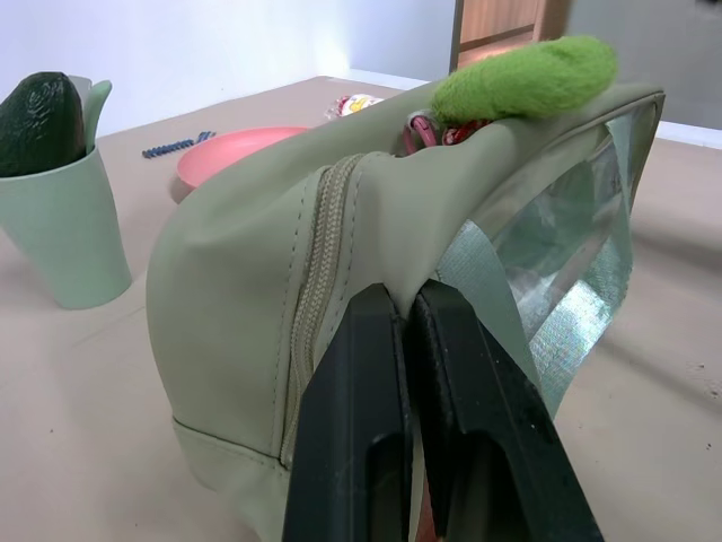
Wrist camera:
Prompt: Give me the direct distance from the point at 363,204 to the point at 302,215. I need it in cm.
Response: 1.6 cm

Prompt: what depth is the point at 231,78 at
I need it in cm.
Response: 75.5 cm

Prompt: Estimate how far the point at 181,427 lies from the point at 565,268 in the physical scene. I need it in cm.
Response: 17.3 cm

Prompt: how far away is the point at 302,215 from the camera in this shot
I need it in cm.
Response: 11.2 cm

Prompt: Find how much deeper the point at 44,142 is than the point at 363,204 in this image. I need it in cm.
Response: 14.6 cm

